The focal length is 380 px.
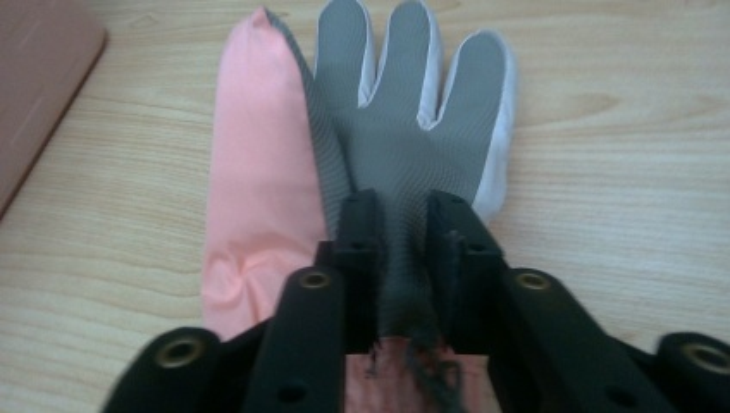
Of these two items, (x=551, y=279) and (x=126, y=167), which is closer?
(x=551, y=279)

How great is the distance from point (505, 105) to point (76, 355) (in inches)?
7.55

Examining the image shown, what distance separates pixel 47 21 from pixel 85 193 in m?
0.099

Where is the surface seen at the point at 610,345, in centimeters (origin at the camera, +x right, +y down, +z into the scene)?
(3.6, 2.0, 5.4)

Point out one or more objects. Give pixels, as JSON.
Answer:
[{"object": "pink mitten", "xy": [259, 188]}]

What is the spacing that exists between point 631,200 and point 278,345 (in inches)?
5.44

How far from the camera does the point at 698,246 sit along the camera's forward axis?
0.410 ft

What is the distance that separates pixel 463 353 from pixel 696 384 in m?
0.039

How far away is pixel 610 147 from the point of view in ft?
0.478

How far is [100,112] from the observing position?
21.3 cm

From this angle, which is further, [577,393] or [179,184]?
[179,184]

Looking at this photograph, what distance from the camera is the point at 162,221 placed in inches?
6.80

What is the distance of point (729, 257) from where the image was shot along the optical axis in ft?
0.400

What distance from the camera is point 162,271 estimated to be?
0.530 feet

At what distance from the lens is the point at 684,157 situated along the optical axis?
0.138 meters

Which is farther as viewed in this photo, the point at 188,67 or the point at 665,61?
the point at 188,67

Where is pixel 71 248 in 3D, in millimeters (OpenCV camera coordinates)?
(-139, 20, 176)

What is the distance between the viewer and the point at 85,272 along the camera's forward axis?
169 millimetres
